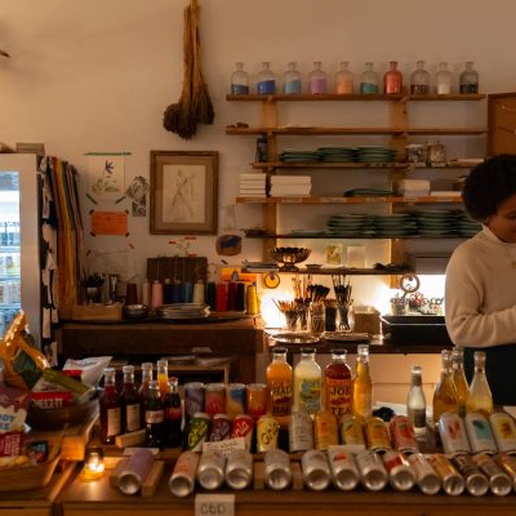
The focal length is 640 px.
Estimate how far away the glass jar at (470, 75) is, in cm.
409.4
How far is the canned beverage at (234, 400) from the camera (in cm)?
183.6
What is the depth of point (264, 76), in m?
4.125
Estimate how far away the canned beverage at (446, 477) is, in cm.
151.4
